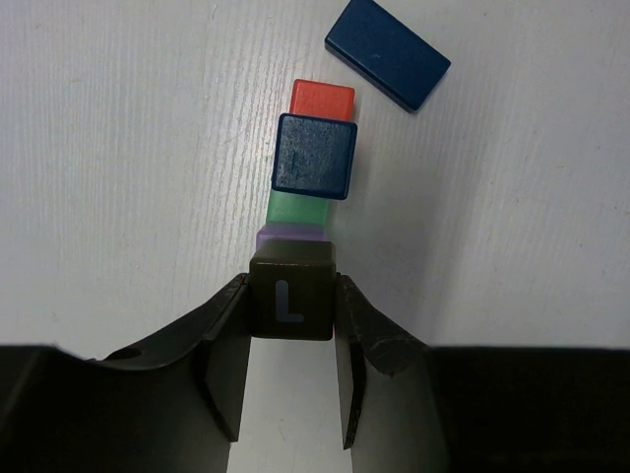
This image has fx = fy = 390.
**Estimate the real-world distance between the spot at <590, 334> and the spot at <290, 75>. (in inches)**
9.2 inches

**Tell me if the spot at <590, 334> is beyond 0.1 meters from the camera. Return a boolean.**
True

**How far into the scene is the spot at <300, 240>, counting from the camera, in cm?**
15.4 centimeters

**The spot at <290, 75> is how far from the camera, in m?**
0.211 meters

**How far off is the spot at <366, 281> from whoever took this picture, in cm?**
23.2 centimeters

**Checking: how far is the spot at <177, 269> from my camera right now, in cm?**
23.5 centimeters

